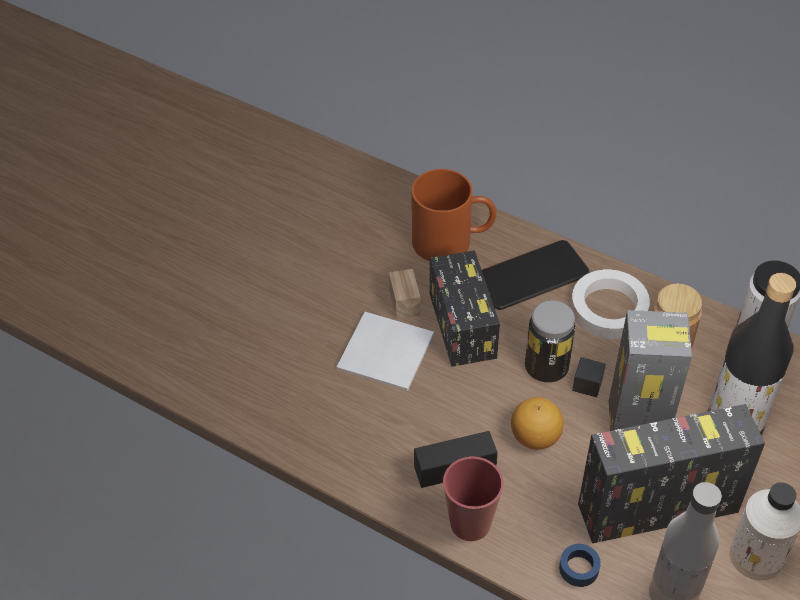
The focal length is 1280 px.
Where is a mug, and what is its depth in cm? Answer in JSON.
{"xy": [449, 224], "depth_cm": 183.0}
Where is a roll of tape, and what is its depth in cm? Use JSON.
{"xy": [575, 576], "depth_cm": 154.5}
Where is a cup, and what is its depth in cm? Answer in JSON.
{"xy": [472, 490], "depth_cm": 160.3}
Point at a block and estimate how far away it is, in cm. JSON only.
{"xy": [588, 377], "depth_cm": 171.4}
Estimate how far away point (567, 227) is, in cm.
286.7
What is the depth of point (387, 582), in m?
2.314
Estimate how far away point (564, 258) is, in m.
1.886
